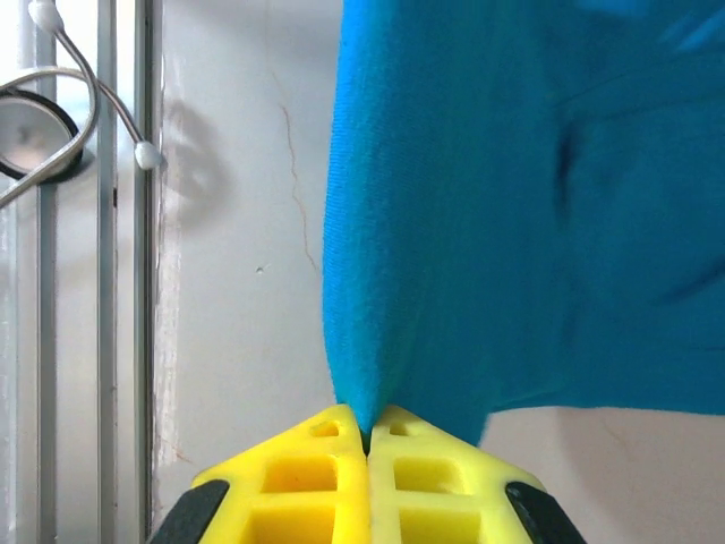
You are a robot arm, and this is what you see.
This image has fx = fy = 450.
1. Please tell me the depth of pixel 298,175 as seen from the camera. Use centimetres. Tell me briefly.
24.0 centimetres from the camera.
2. From where this photo was taken, how far away is pixel 114,190 in centimetres? Tell me briefly.
Its depth is about 23.2 centimetres.
3. How far away from the viewer does pixel 146,307 sit in centimetres? Tell me briefly.
About 23.5 centimetres from the camera.
4. How far does pixel 483,383 lie from the point of view of this shot in centimetres? Tell me briefly.
Approximately 22.4 centimetres.
5. From pixel 114,190, how far is pixel 392,61 in centimetres? Tell me briefly.
Roughly 19.9 centimetres in a straight line.
6. I'd like to know which is nearer the camera: pixel 392,61 or pixel 551,273. Tell me briefly.
Pixel 392,61 is the nearer one.
